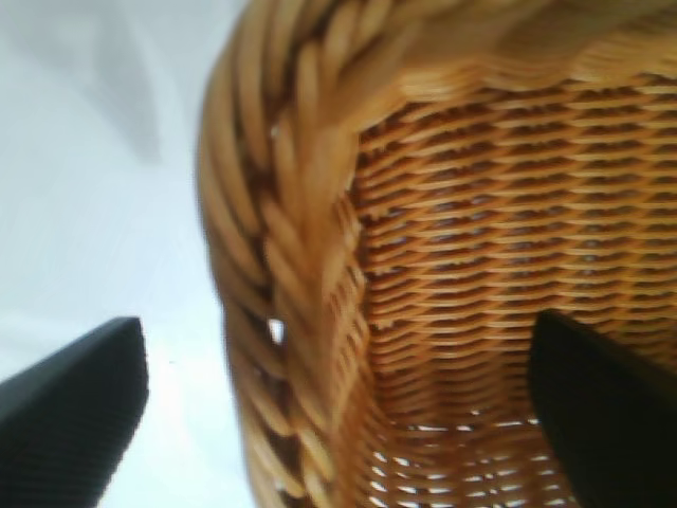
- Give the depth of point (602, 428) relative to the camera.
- Approximately 9.6 cm.
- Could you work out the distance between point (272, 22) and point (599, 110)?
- Approximately 12.3 cm.
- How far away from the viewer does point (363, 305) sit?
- Approximately 17.3 cm.
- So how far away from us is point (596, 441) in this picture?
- Approximately 9.8 cm.
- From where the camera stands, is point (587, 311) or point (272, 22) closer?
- Point (272, 22).
